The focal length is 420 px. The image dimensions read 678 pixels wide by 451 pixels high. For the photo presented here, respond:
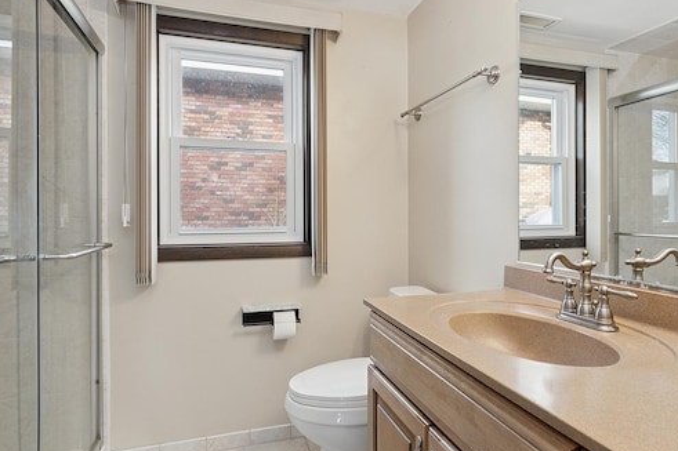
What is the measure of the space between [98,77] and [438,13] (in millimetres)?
1581

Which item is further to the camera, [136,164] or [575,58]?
[136,164]

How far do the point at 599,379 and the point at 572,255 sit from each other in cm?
67

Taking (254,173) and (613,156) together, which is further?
(254,173)

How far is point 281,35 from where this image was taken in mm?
2111

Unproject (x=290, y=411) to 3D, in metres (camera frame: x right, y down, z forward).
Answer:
(-0.18, 0.70, 1.63)

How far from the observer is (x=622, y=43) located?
3.78ft

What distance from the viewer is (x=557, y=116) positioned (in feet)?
4.50

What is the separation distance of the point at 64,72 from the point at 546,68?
173cm

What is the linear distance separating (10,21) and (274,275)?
1.39 meters

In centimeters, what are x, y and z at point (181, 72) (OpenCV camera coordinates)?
(-76, -75, 206)

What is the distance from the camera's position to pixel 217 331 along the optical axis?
208cm

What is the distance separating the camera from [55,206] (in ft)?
5.02

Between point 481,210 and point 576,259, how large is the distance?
47 centimetres

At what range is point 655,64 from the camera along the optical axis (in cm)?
106

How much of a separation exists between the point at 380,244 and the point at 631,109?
1.37 meters

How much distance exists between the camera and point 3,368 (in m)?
1.28

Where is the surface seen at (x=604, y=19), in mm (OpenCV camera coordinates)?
(790, -613, 1208)

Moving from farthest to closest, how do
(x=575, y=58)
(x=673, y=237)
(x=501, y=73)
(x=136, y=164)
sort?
(x=136, y=164)
(x=501, y=73)
(x=575, y=58)
(x=673, y=237)

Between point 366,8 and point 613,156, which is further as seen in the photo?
point 366,8

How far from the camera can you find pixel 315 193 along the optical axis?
6.88 ft

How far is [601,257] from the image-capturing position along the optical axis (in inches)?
47.8

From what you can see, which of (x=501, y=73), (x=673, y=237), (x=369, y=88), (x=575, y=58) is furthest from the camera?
(x=369, y=88)
